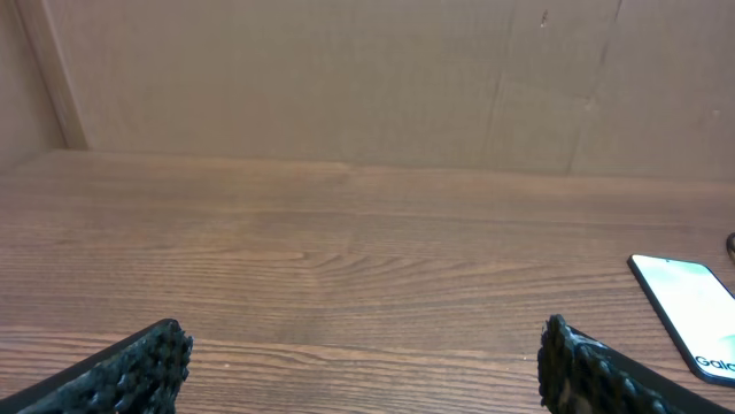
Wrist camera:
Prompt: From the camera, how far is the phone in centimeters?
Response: 35.1 centimeters

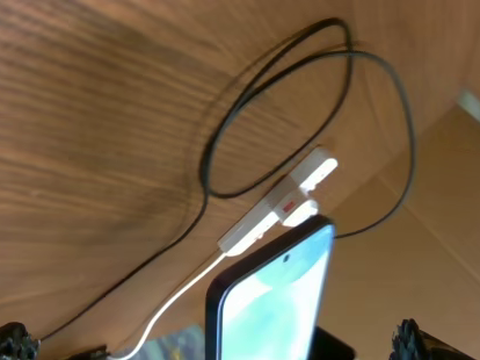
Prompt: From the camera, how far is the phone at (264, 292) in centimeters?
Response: 15.2 centimeters

